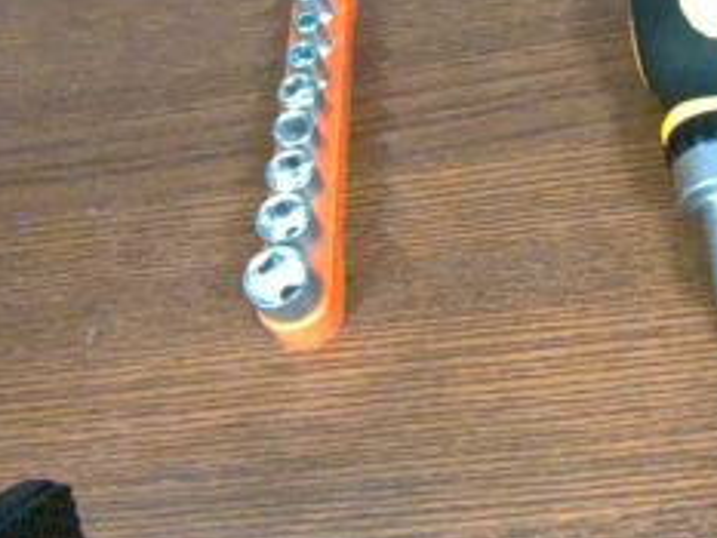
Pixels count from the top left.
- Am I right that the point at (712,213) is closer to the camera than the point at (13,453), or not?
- Yes.
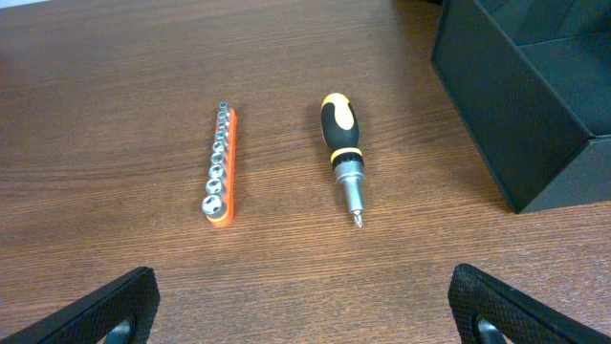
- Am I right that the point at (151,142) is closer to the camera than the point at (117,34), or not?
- Yes.
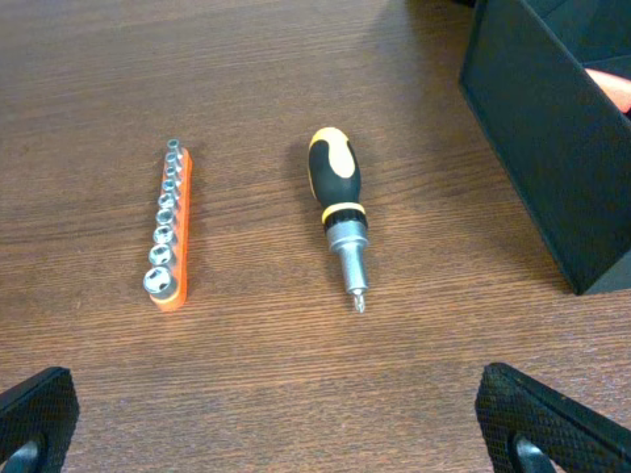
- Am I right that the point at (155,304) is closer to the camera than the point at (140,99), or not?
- Yes.
